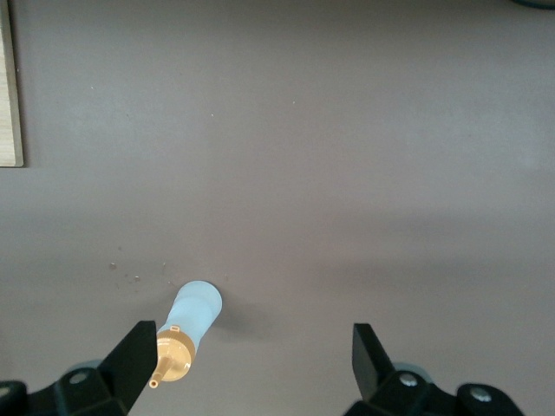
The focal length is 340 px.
How far must the arm move sideways so the gripper is aligned with the bottle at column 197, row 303, in centimetres? Roughly is fine. Answer: 10 cm to the left.
Question for the scene: gripper goes 39 cm ahead in its facing direction — is the bottle still beyond it? (yes/no) Answer: No.
